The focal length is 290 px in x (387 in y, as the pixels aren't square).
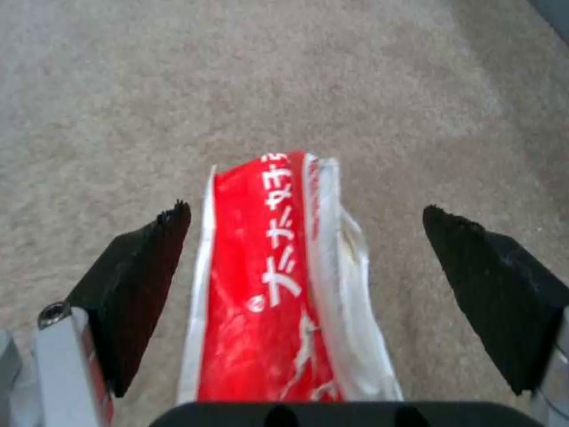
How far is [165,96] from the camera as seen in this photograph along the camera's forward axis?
268mm

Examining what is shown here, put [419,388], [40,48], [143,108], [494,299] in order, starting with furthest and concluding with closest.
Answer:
[40,48], [143,108], [419,388], [494,299]

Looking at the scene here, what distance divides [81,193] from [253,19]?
0.260 meters

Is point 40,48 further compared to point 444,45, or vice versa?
point 444,45

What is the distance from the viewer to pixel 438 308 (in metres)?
0.173

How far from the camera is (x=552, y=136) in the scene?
0.273m

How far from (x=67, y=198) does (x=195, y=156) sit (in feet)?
0.291

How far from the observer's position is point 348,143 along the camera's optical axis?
24.9 centimetres

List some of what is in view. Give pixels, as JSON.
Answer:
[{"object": "packet", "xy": [267, 284]}]

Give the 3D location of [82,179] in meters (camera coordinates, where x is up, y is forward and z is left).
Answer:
(0.020, 0.208, 0.147)

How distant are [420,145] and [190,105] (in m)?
0.208

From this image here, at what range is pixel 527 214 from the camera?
0.218m

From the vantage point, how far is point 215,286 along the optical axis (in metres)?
0.159

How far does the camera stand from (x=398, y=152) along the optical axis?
24.7 centimetres

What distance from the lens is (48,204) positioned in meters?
0.194

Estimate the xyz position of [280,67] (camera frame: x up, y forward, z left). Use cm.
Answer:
(11.9, 30.8, 0.5)

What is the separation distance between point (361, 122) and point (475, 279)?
7.43 inches
